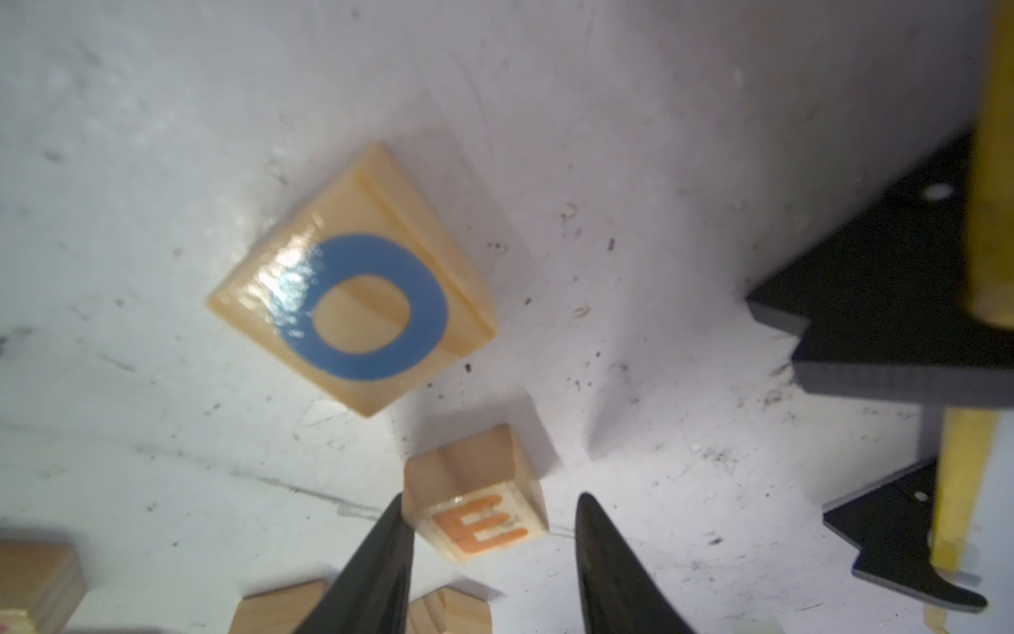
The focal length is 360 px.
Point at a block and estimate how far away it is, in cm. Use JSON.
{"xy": [473, 505], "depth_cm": 8.5}
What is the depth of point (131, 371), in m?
0.07
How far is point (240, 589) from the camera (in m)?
0.12
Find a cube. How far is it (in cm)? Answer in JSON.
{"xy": [445, 613], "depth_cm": 13.4}
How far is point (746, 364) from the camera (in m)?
0.09
